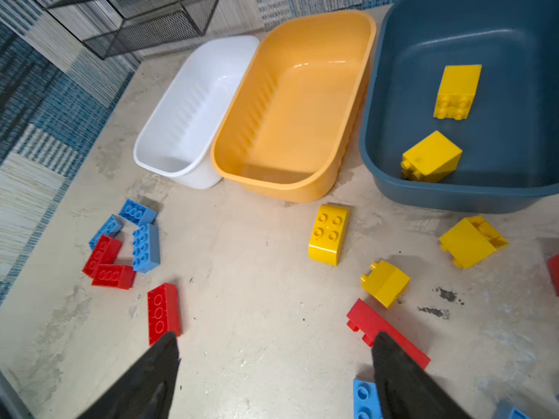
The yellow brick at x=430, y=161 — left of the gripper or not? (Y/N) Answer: N
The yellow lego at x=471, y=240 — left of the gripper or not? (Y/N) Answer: N
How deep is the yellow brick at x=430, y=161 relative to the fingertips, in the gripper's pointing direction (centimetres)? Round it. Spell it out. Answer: Sixteen centimetres
